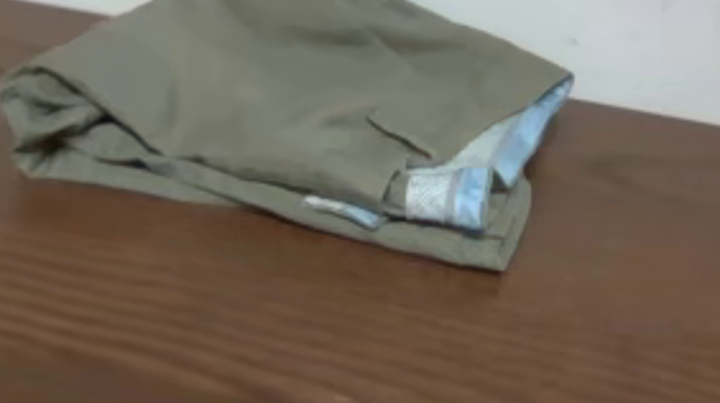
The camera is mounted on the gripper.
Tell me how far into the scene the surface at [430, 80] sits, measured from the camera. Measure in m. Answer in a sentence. The depth is 0.508 m.
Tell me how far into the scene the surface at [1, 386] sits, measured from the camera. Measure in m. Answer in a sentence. The depth is 0.323 m.
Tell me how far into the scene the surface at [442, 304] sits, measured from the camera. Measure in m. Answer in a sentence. The depth is 0.387 m.
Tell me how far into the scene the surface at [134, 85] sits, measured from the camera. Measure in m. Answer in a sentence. The depth is 0.456 m.
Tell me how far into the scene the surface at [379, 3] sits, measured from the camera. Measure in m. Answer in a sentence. The depth is 0.542 m.
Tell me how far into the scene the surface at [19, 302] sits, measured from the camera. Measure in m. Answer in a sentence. The depth is 0.364 m.
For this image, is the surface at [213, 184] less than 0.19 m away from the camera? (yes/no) no
